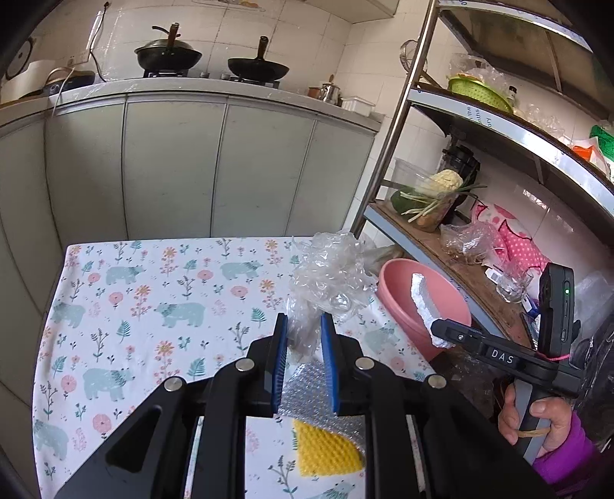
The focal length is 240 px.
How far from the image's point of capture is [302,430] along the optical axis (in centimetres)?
17.9

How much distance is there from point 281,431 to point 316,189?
110.5 centimetres

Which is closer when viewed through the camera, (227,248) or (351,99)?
(227,248)

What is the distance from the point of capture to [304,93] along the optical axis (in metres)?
1.277

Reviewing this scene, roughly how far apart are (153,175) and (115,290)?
27.51 inches

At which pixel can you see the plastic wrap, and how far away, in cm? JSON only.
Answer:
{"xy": [328, 278], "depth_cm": 14.8}

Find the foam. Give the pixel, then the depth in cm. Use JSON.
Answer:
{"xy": [424, 307], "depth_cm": 24.0}

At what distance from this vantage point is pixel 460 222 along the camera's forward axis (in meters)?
0.761

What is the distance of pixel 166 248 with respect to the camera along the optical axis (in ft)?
1.073

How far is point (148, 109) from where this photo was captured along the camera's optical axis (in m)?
0.565

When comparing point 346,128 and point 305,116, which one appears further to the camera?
point 346,128

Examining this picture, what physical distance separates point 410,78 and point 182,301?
2.482ft

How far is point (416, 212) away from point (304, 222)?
74.1 cm

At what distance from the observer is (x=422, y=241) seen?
558mm

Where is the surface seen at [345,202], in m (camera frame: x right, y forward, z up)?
(0.228, 1.305, 0.332)

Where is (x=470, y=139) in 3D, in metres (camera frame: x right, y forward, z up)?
(0.644, 0.667, 0.478)

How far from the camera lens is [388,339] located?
1.031ft

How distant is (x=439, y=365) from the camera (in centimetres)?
61.5

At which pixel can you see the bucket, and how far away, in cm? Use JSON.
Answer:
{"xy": [395, 286], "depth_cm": 52.3}

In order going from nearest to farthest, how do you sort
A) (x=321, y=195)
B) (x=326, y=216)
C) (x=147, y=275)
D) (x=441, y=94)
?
(x=147, y=275), (x=441, y=94), (x=321, y=195), (x=326, y=216)
